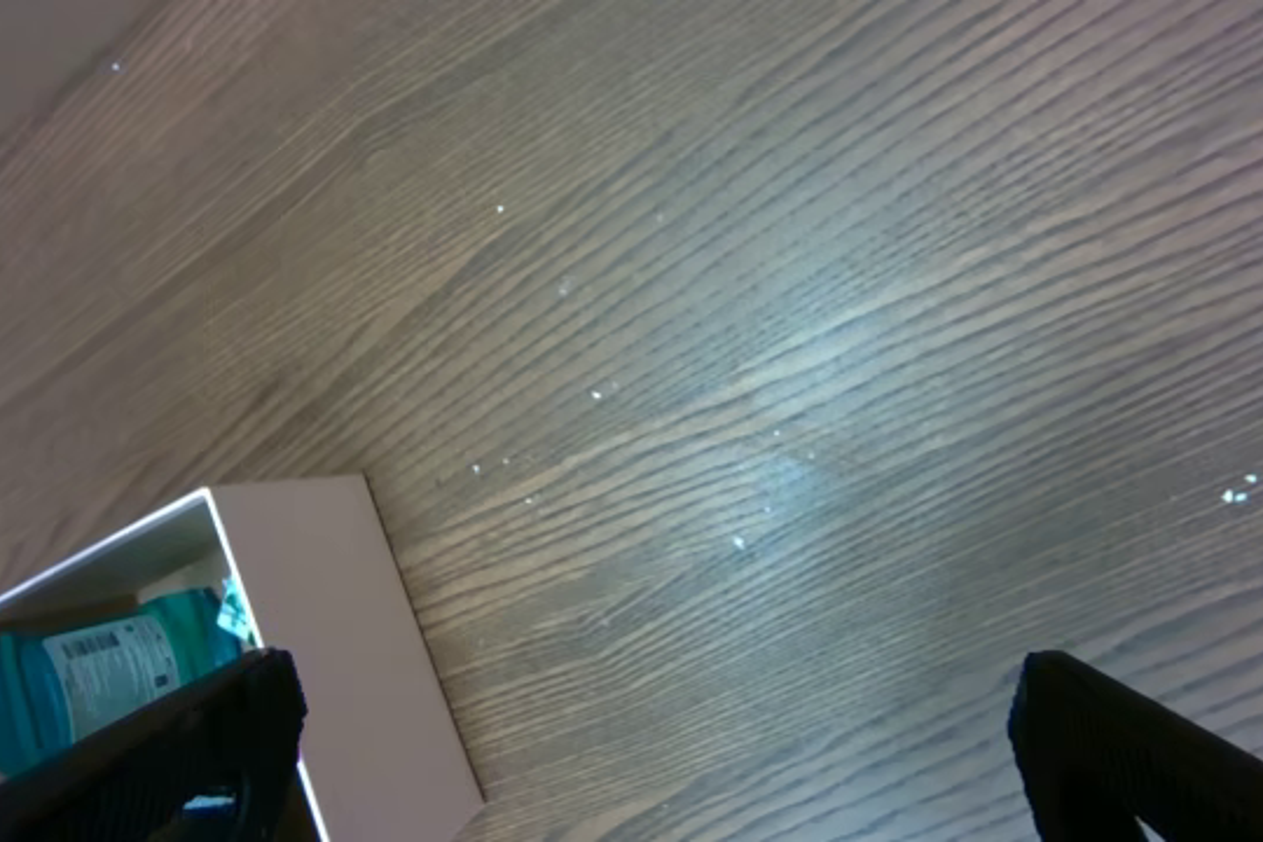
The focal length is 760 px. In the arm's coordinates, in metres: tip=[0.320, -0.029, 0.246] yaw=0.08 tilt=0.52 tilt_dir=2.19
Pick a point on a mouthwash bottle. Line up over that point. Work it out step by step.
Mouthwash bottle: pixel (66, 679)
Going straight down, the gripper lands at: (810, 503)
Offset right in the image ≈ -0.329 m
Offset up in the image ≈ -0.084 m
Image right, in the arm's axes = (cos(yaw), sin(yaw)) = (cos(0.08), sin(0.08)) = (0.997, 0.080)
Image up, in the arm's axes = (-sin(yaw), cos(yaw)) = (-0.080, 0.997)
Move = offset right · image right + offset up · image up = -0.329 · (0.997, 0.080) + (-0.084) · (-0.080, 0.997) = (-0.321, -0.110) m
New position = tip + move = (0.320, -0.029) + (-0.321, -0.110) = (-0.001, -0.139) m
Distance to move = √((-0.321)² + (-0.110)²) = 0.339 m
Lined up already (within 0.02 m)? 0.339 ≥ 0.02, so no
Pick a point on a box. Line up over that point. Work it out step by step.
Box: pixel (349, 632)
Going straight down, the gripper lands at: (810, 503)
Offset right in the image ≈ -0.206 m
Offset up in the image ≈ -0.063 m
Image right, in the arm's axes = (cos(yaw), sin(yaw)) = (cos(0.08), sin(0.08)) = (0.997, 0.080)
Image up, in the arm's axes = (-sin(yaw), cos(yaw)) = (-0.080, 0.997)
Move = offset right · image right + offset up · image up = -0.206 · (0.997, 0.080) + (-0.063) · (-0.080, 0.997) = (-0.200, -0.079) m
New position = tip + move = (0.320, -0.029) + (-0.200, -0.079) = (0.120, -0.108) m
Distance to move = √((-0.200)² + (-0.079)²) = 0.215 m
Lined up already (within 0.02 m)? 0.215 ≥ 0.02, so no
